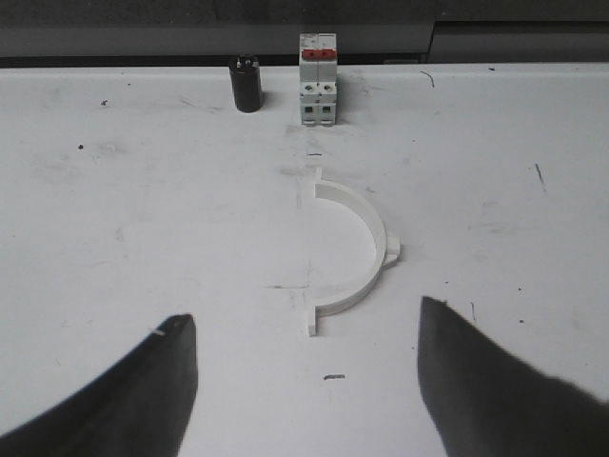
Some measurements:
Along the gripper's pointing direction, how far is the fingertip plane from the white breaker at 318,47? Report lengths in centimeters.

36.9cm.

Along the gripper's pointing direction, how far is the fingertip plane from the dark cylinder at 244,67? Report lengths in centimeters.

38.0cm.

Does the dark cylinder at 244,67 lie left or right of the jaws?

Left.

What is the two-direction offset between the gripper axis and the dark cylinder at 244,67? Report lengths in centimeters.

Left: 6.2cm, then up: 4.7cm.

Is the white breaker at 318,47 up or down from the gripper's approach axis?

Up.

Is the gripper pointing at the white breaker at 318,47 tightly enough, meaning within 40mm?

No.

